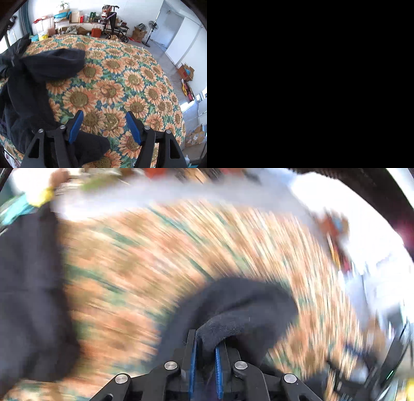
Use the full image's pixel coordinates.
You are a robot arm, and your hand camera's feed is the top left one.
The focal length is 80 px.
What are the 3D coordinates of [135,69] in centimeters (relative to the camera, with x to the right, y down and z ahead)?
(11.1, -6.9, 25.4)

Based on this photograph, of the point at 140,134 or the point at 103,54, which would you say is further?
the point at 103,54

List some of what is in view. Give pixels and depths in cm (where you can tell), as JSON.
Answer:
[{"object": "sunflower cloth", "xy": [129, 77], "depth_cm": 22.8}, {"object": "dark garment", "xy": [51, 66]}, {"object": "standing fan", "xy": [151, 30]}, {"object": "orange bag", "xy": [96, 32], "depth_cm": 158.8}, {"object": "wheeled cart", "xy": [114, 31], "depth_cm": 156.6}]

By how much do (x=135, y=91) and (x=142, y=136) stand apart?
156 mm

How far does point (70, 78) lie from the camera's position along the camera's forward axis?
201 millimetres

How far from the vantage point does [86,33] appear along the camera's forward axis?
1.681 metres

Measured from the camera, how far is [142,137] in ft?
0.210

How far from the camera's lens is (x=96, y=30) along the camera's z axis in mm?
1540

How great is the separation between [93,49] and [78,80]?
6.63 inches

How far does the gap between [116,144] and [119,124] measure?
0.145 feet

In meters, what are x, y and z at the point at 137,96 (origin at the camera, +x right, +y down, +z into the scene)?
(0.089, 0.017, 0.197)

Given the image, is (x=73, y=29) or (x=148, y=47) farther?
(x=148, y=47)

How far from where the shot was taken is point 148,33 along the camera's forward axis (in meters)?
2.211

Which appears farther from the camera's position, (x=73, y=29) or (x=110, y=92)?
(x=73, y=29)

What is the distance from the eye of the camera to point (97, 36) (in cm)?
169.2

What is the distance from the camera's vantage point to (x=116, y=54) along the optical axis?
28.8cm

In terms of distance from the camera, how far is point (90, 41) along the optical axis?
0.327 m

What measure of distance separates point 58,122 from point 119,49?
0.348 meters
